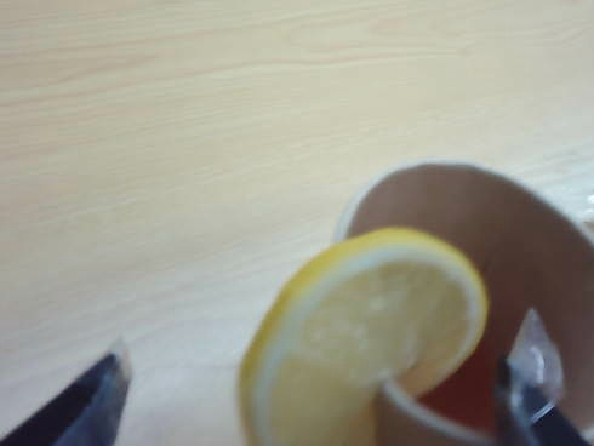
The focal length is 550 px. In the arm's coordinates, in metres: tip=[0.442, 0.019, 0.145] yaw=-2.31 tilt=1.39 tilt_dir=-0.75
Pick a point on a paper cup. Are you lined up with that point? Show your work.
Paper cup: pixel (569, 278)
Going straight down, the gripper lands at: (304, 388)
Offset right in the image ≈ 0.067 m
Offset up in the image ≈ 0.045 m
Image right, in the arm's axes = (cos(yaw), sin(yaw)) = (cos(-2.31), sin(-2.31)) = (-0.674, -0.739)
Image up, in the arm's axes = (-sin(yaw), cos(yaw)) = (0.739, -0.674)
Move = offset right · image right + offset up · image up = 0.067 · (-0.674, -0.739) + 0.045 · (0.739, -0.674) = (-0.012, -0.080) m
New position = tip + move = (0.442, 0.019) + (-0.012, -0.080) = (0.430, -0.061) m
Distance to move = √((-0.012)² + (-0.080)²) = 0.081 m
Lined up (within 0.02 m)? 0.081 ≥ 0.02, so no
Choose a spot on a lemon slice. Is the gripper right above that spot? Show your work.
Lemon slice: pixel (361, 336)
Going straight down, the gripper lands at: (304, 388)
Offset right in the image ≈ 0.010 m
Offset up in the image ≈ 0.009 m
Image right, in the arm's axes = (cos(yaw), sin(yaw)) = (cos(-2.31), sin(-2.31)) = (-0.674, -0.739)
Image up, in the arm's axes = (-sin(yaw), cos(yaw)) = (0.739, -0.674)
Move = offset right · image right + offset up · image up = 0.010 · (-0.674, -0.739) + 0.009 · (0.739, -0.674) = (0.000, -0.013) m
New position = tip + move = (0.442, 0.019) + (0.000, -0.013) = (0.442, 0.006) m
Distance to move = √(0.000² + (-0.013)²) = 0.013 m
Lined up (within 0.02 m)? 0.013 < 0.02, so yes
